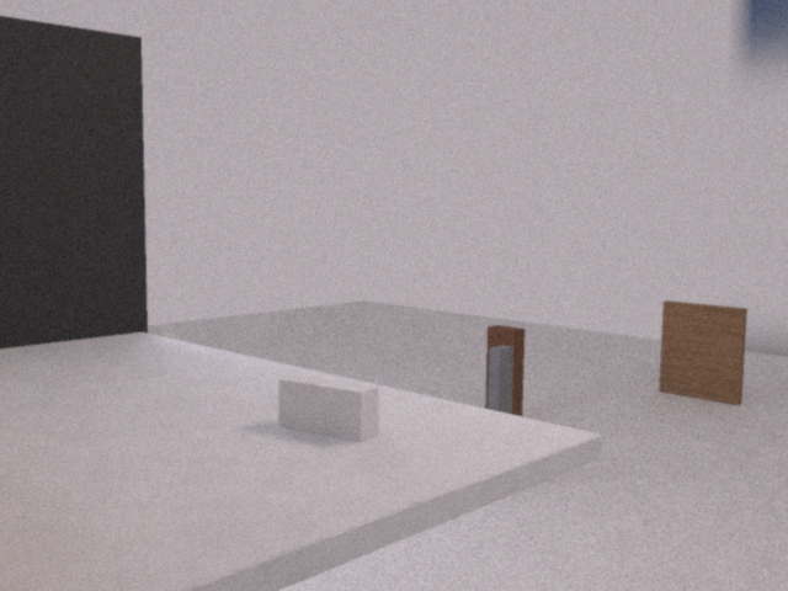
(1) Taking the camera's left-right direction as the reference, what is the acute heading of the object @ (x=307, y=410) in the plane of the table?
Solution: 33°.
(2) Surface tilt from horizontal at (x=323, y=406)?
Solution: 90°.
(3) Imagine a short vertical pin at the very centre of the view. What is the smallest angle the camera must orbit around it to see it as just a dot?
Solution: 83°.
